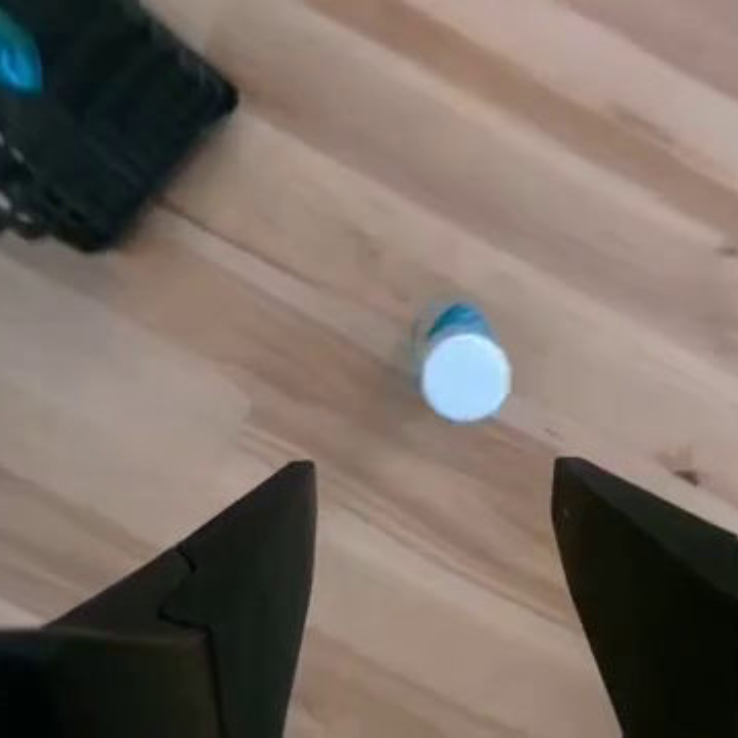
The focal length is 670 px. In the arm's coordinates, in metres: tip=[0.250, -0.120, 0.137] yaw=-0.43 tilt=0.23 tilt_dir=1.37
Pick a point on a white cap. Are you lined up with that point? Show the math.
White cap: pixel (462, 378)
Going straight down, the gripper lands at: (437, 410)
Offset right in the image: about 0.006 m
Offset up in the image: about 0.008 m
Image right, in the arm's axes = (cos(yaw), sin(yaw)) = (cos(-0.43), sin(-0.43)) = (0.909, -0.417)
Image up, in the arm's axes = (-sin(yaw), cos(yaw)) = (0.417, 0.909)
Move = offset right * image right + offset up * image up = 0.006 * (0.909, -0.417) + 0.008 * (0.417, 0.909) = (0.009, 0.005) m
Target = tip + move = (0.250, -0.120) + (0.009, 0.005) = (0.259, -0.115) m
Length of the move = sqrt(0.009^2 + 0.005^2) = 0.010 m
Lined up (within 0.02 m)? 0.010 < 0.02, so yes
